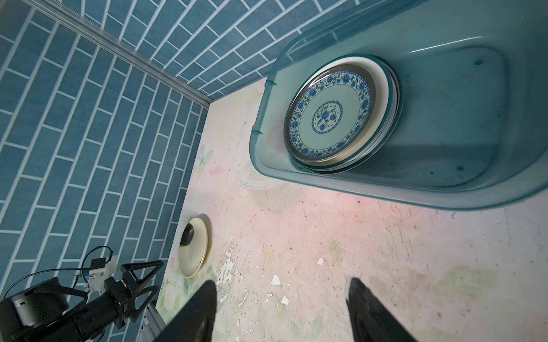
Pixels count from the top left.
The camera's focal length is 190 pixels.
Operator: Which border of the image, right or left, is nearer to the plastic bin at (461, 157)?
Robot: right
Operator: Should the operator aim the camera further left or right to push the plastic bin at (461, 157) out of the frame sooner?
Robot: left
